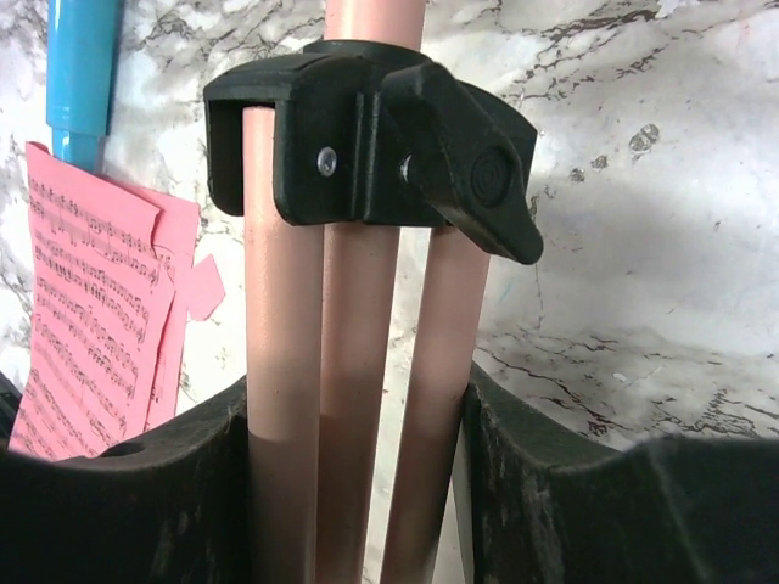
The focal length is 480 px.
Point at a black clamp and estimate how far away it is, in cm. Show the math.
Location: (385, 140)
Edges: (364, 222), (393, 46)
Size in pixels = √((393 - 364)² + (222 - 46)²) = 178 px
True size ≈ 3.2 cm
Depth = focal length · true size / size in pixels = 480 · 3.2 / 178 = 8.6 cm
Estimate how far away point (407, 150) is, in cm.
8.4
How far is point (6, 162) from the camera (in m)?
0.412
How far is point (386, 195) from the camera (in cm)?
8.6
